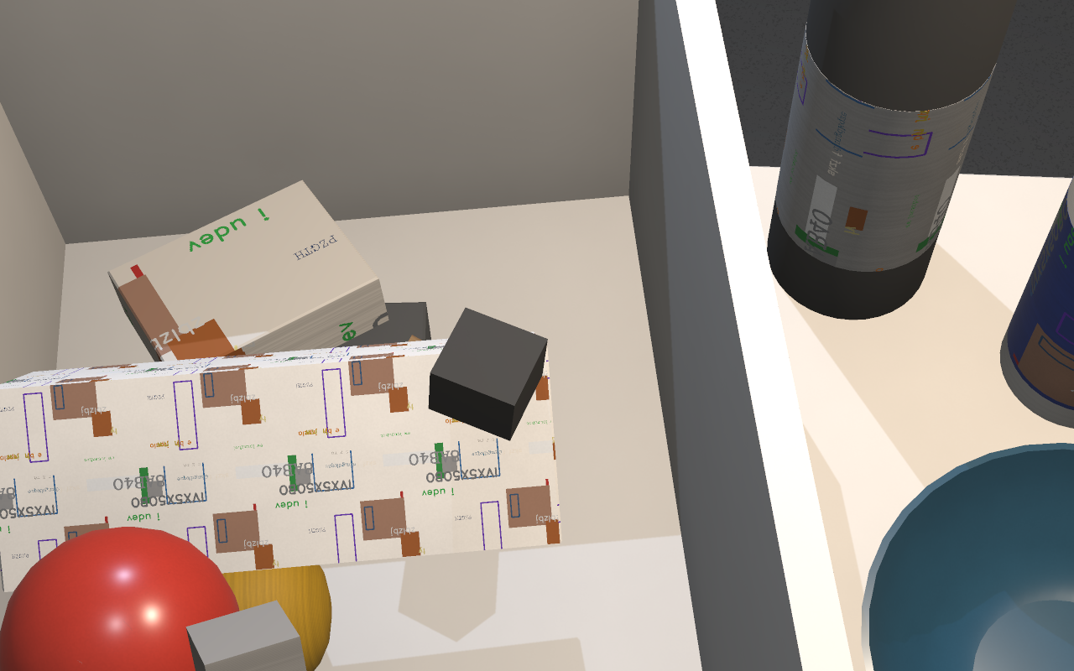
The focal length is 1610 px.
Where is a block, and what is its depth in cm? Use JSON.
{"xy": [487, 373], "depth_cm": 53.4}
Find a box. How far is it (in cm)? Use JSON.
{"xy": [269, 460], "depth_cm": 55.9}
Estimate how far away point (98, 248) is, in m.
0.775
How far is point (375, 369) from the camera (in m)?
0.559
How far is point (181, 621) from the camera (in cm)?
49.5
